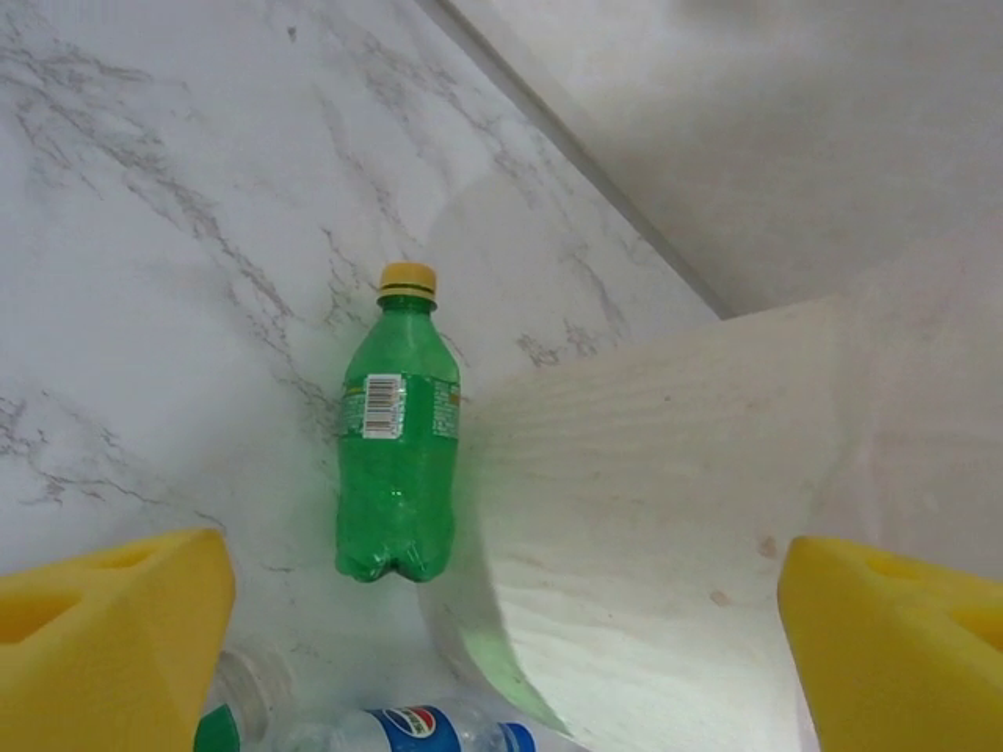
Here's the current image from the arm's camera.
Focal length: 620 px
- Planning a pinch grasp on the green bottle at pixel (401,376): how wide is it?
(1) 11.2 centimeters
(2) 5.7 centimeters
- 2
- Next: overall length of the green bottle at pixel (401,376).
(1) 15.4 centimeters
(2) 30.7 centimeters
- 1
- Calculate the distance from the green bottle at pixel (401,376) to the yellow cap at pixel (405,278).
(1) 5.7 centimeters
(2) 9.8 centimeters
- 1
